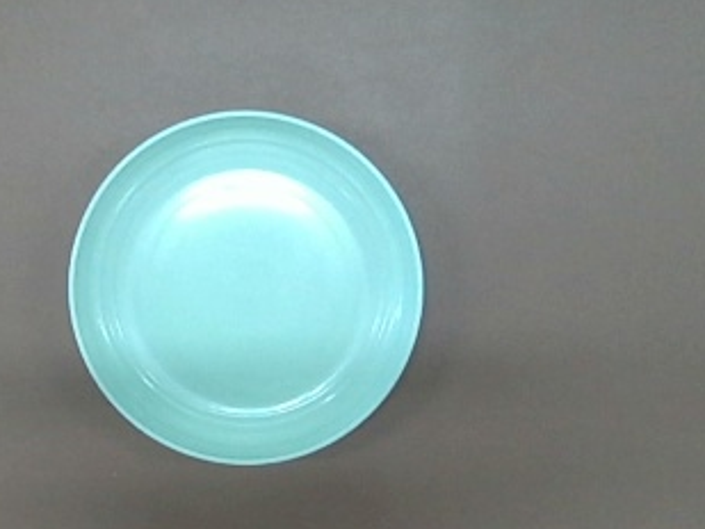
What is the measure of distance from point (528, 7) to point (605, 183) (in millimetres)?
106

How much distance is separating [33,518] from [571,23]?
42.5 centimetres

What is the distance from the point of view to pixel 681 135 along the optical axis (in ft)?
1.74

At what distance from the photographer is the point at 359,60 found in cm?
51.4

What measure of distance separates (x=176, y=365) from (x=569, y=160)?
25.1cm

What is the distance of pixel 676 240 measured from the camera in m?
0.53

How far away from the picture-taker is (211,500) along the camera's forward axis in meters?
0.52

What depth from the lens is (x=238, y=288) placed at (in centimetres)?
51.0

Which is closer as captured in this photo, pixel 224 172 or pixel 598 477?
pixel 224 172

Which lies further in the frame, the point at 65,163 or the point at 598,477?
the point at 598,477

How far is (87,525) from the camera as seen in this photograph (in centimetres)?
51.7

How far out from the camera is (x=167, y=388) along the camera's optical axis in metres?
0.51

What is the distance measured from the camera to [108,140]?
50.5 cm

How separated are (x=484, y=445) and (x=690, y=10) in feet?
0.87

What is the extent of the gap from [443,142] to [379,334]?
11.3 cm

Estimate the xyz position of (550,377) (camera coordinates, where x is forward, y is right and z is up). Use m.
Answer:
(0.534, 0.114, -0.067)

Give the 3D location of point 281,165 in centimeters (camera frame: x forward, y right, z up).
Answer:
(50.6, -4.1, 5.5)

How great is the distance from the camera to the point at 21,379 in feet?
1.67

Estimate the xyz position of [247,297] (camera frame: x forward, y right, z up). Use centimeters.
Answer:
(51.0, -6.1, -1.9)

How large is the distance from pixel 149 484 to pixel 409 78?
11.09 inches
